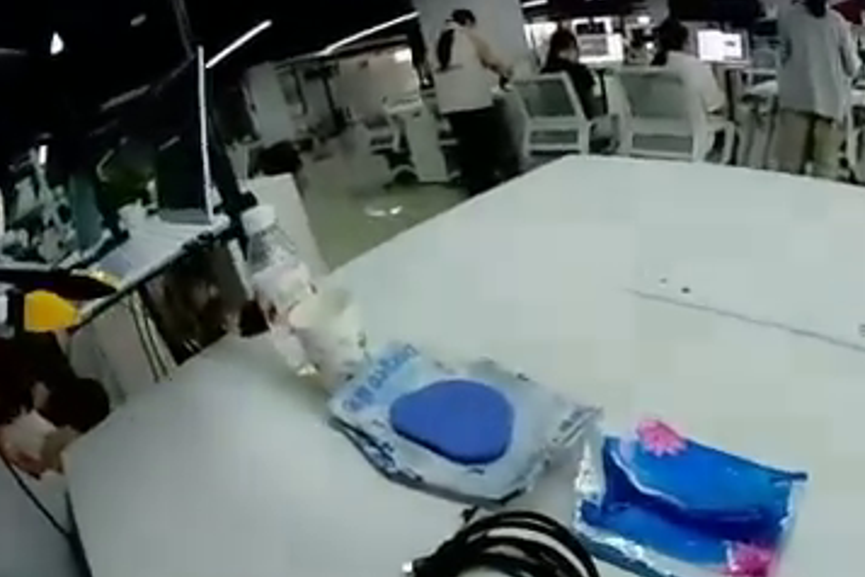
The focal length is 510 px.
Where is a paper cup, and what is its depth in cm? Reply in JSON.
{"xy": [340, 333], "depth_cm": 43.8}
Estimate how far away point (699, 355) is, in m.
0.419
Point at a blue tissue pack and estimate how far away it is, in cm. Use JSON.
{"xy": [691, 515], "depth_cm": 27.0}
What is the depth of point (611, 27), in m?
2.893
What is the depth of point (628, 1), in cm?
269.9
